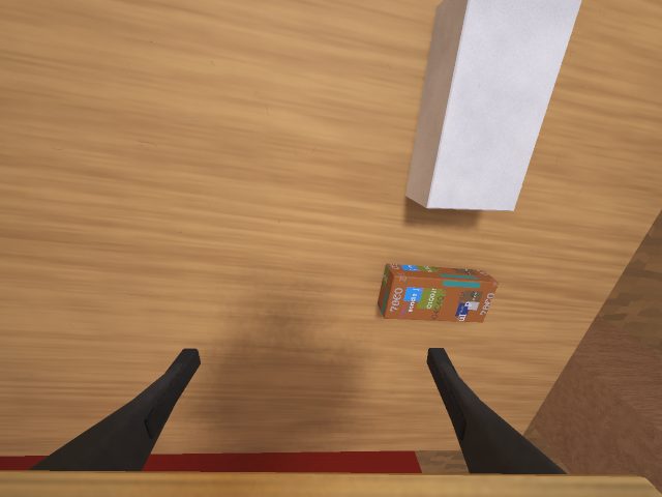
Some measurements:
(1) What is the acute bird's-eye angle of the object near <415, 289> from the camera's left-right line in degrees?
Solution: 7 degrees.
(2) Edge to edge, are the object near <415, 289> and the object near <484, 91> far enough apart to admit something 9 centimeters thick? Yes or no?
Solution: No.
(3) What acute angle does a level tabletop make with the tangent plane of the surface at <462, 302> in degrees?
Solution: 0 degrees.
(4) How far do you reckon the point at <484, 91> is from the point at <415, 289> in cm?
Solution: 13 centimeters.
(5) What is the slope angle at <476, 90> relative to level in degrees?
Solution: 0 degrees.
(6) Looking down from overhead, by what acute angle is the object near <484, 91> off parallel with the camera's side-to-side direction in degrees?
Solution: 86 degrees.
